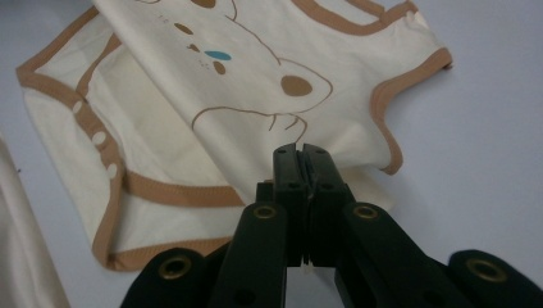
Prompt: What's the length of the vector from point (519, 16) to point (14, 78)? [cm] Reply in plain English.
Response: Just about 39.7 centimeters.

Prompt: Find the distance between point (291, 80) and point (64, 59). [cm] Reply in plain English.
Response: Just about 16.8 centimeters.

Prompt: Estimate the camera's range to point (484, 184). [cm] Reply in plain English.
Response: 16.4 centimeters from the camera.

